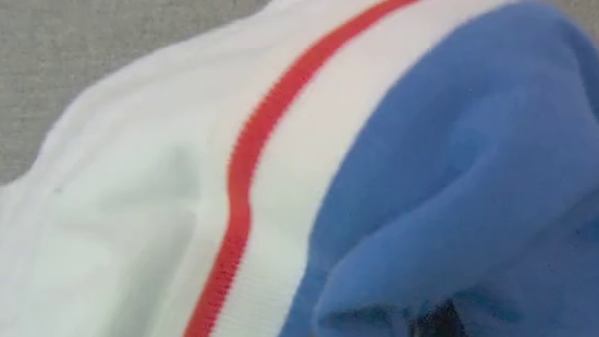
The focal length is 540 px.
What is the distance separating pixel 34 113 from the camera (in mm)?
241

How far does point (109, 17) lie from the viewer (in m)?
0.253

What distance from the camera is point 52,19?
260mm

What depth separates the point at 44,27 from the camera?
10.21 inches
